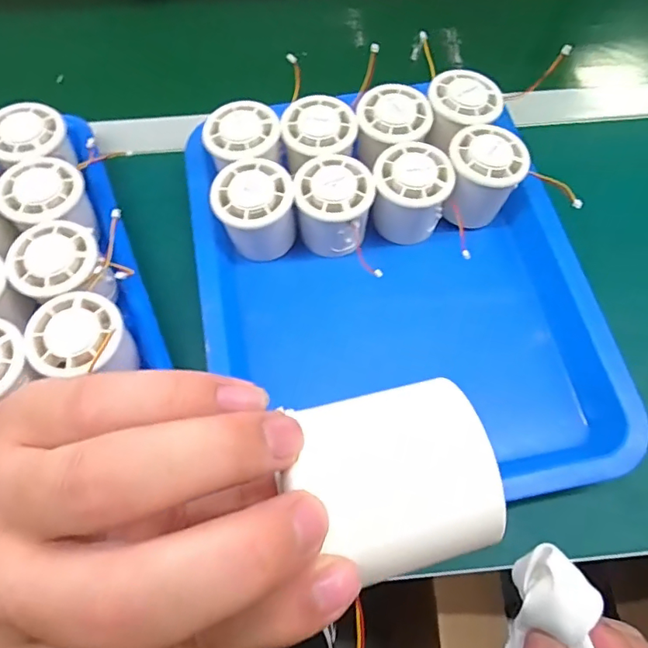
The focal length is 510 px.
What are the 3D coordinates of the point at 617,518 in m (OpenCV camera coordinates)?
(0.191, 0.126, 0.335)

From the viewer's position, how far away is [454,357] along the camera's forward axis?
385 mm

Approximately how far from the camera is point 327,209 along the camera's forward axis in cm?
35.6

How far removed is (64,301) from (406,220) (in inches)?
9.41

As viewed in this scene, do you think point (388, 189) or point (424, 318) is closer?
point (388, 189)

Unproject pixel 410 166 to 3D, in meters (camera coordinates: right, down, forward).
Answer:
(0.062, -0.113, 0.367)

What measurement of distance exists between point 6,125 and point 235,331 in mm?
232

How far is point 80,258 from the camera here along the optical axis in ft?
1.113

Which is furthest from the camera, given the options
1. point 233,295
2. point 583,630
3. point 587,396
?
point 233,295

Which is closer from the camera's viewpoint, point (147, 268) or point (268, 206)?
point (268, 206)

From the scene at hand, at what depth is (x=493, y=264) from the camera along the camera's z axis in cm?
38.6

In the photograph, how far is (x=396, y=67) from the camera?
1.802ft

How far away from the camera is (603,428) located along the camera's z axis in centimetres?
32.4

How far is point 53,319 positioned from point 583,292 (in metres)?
0.349

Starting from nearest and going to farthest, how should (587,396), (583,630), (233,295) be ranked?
(583,630) → (587,396) → (233,295)

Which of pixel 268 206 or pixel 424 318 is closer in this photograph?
pixel 268 206

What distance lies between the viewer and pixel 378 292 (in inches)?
15.92

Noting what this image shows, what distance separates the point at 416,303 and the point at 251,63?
0.352m

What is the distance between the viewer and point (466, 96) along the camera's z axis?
1.275ft

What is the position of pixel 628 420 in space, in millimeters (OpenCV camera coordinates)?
(187, 59, 315)

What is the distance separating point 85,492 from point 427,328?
0.322 m

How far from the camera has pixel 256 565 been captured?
4.04 inches

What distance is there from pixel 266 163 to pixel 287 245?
2.47 inches
